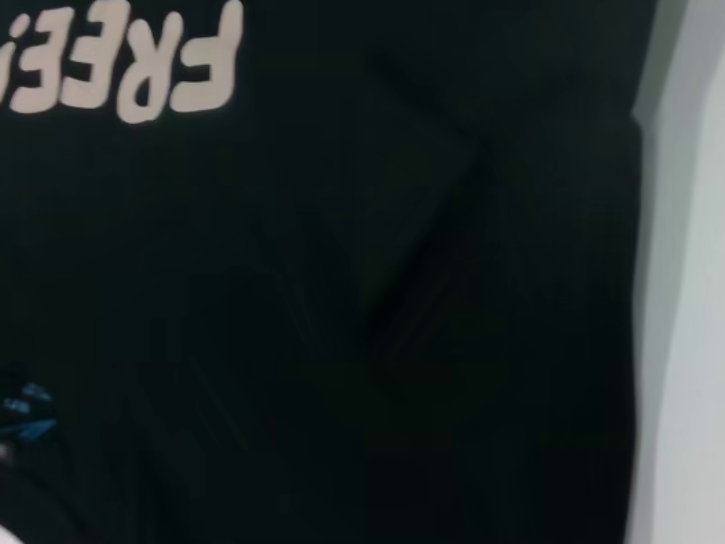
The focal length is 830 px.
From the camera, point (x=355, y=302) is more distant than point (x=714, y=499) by 0.070 m.
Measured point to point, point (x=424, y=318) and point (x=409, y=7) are 0.113 m apart.
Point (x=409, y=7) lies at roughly 0.295 m from the camera.
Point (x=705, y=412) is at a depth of 0.215 m.
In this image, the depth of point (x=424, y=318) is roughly 0.264 m.
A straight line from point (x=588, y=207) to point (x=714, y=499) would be 0.084 m long.
